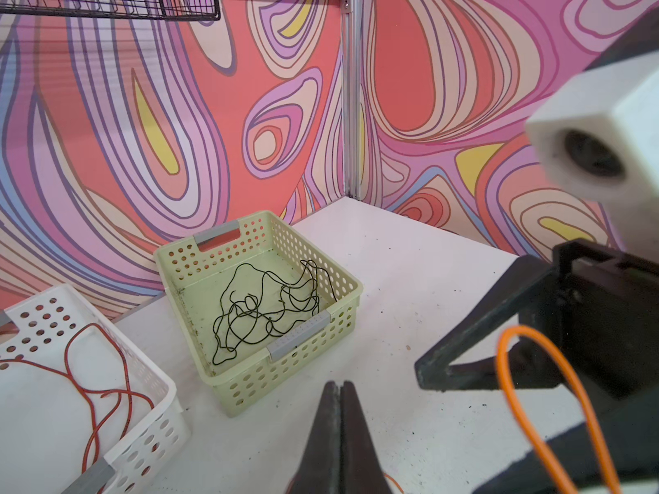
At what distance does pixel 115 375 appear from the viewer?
1.241 ft

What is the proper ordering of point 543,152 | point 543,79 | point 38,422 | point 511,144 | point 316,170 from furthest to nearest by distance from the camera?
1. point 316,170
2. point 511,144
3. point 543,79
4. point 38,422
5. point 543,152

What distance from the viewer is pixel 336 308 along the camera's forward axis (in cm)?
33.9

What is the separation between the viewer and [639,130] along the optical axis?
0.06 m

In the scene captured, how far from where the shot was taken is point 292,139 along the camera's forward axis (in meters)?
0.65

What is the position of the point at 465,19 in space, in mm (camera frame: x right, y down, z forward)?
(247, -387, 487)

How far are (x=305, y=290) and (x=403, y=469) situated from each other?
27.6 centimetres

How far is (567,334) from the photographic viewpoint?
0.440 ft

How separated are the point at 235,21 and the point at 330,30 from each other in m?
0.24

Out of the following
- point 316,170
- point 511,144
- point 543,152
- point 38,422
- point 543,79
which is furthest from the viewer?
point 316,170

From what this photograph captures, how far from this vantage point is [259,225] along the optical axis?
0.56m

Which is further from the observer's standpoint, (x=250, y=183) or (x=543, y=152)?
(x=250, y=183)

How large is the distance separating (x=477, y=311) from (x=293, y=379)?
0.29 meters

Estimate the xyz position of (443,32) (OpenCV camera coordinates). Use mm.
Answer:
(220, -387, 519)

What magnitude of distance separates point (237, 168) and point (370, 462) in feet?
1.92

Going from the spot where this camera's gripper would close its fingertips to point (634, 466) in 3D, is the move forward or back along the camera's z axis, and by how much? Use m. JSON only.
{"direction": "back", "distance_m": 0.024}

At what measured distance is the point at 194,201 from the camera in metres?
0.54

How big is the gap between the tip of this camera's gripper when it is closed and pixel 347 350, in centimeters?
30.7

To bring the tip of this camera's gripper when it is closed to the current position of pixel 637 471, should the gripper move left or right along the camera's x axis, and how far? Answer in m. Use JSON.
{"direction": "right", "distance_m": 0.079}

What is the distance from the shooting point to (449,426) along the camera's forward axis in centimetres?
30.5

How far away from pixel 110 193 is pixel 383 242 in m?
0.49

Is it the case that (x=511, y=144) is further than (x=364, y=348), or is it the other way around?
(x=511, y=144)

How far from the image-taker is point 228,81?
511 mm

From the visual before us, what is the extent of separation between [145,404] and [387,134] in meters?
0.68

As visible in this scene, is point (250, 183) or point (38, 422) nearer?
point (38, 422)

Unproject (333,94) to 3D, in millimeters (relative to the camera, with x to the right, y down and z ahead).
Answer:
(12, -360, 692)

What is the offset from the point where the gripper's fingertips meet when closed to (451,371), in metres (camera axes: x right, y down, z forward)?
(0.059, 0.008, 0.042)
